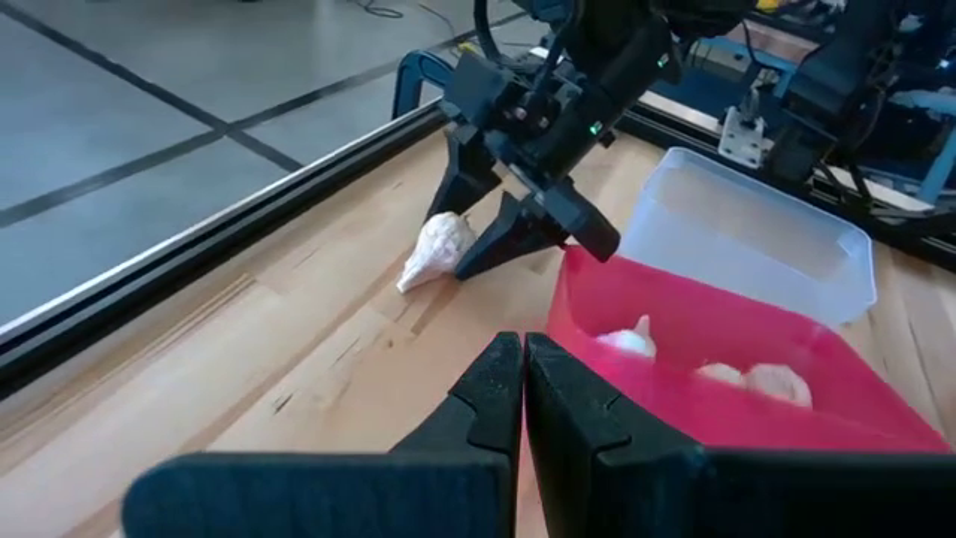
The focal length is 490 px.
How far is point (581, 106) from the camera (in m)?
0.296
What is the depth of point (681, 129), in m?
0.644
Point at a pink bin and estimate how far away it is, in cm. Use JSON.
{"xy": [711, 326], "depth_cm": 31.7}
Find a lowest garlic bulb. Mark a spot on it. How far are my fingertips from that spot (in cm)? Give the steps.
Where the fingertips would meet: pixel (526, 358), depth ≈ 11.0 cm
Lowest garlic bulb: pixel (445, 236), depth ≈ 34.6 cm
Forward = object depth - fingertip depth = 34.6 - 11.0 = 23.6 cm
Right of the fingertips ≈ -3.5 cm
Down from the fingertips ≈ -4.5 cm
Straight-line distance = sqrt(forward^2 + right^2 + down^2) = sqrt(23.6^2 + (-3.5)^2 + (-4.5)^2) = 24.3 cm
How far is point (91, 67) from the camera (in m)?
2.102
